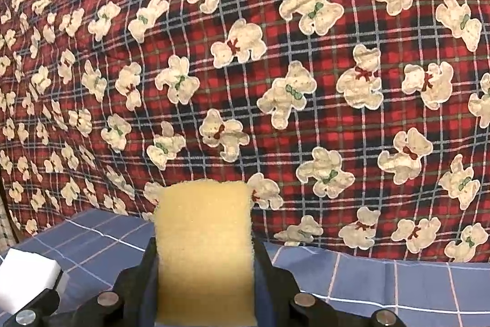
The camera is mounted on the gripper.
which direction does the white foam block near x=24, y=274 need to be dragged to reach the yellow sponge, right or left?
Right
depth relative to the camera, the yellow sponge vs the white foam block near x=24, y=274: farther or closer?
Closer
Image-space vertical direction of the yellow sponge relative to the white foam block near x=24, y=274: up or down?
Up
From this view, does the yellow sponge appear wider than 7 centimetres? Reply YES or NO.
NO
